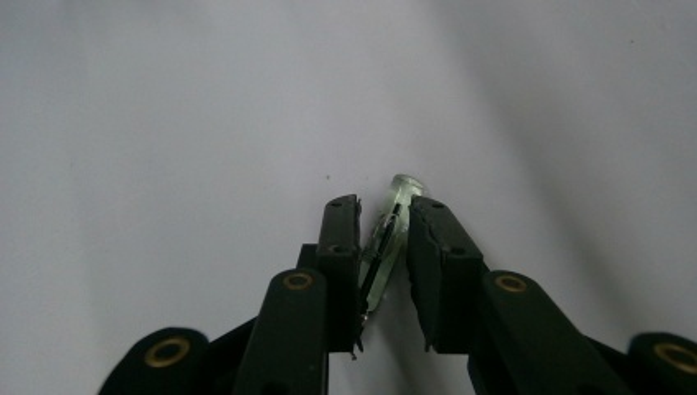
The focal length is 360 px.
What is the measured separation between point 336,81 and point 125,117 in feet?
0.28

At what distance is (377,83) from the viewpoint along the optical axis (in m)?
0.13

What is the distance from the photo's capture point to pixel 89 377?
11.6 cm

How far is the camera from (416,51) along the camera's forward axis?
5.27 inches

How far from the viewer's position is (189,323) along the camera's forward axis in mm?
117

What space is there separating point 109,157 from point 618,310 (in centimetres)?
18.2

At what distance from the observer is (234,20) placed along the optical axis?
0.15m

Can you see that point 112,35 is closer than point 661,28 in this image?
No

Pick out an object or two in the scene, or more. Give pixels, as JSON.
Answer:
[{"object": "small clear glass tube", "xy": [388, 239]}]

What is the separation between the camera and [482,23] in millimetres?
134

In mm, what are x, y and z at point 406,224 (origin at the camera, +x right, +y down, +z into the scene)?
(15, 7, 94)

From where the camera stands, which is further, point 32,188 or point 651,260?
point 32,188

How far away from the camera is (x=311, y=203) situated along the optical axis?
123mm

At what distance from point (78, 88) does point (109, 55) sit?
1.9 centimetres

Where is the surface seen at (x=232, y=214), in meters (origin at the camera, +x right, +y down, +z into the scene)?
(-0.040, 0.006, 0.125)

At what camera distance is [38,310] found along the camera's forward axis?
0.406 ft

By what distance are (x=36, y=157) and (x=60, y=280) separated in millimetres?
52
